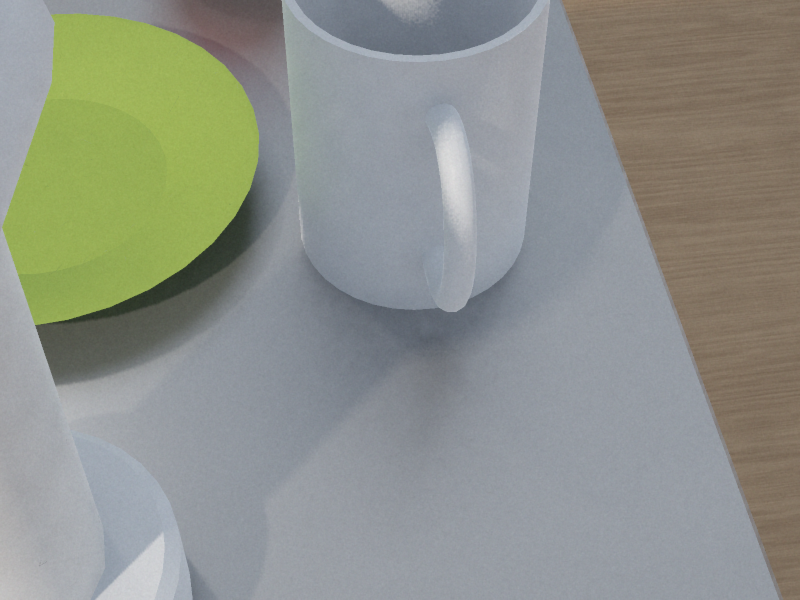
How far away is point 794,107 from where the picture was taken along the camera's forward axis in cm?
151.2

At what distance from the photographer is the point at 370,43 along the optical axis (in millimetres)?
472

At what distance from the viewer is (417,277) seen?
452mm

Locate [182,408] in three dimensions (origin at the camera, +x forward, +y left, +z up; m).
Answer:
(0.438, 0.073, -0.036)

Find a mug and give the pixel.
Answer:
(393, 132)

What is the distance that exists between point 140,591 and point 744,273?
1.085 meters

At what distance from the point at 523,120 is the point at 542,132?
0.105 m

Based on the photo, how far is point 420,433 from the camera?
43.2 cm

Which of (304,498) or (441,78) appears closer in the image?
(441,78)

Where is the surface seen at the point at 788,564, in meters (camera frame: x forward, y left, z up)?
(1.133, -0.337, -0.229)

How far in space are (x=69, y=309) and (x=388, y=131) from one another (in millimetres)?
128

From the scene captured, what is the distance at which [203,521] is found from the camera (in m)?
0.410

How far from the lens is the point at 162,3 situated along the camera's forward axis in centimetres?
57.8

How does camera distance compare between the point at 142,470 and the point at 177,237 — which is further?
the point at 177,237

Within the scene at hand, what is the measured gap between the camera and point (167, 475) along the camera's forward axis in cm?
42.1

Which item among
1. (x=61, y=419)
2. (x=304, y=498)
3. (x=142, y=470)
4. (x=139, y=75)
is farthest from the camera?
(x=139, y=75)

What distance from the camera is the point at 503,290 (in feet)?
1.547

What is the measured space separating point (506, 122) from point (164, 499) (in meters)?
0.156
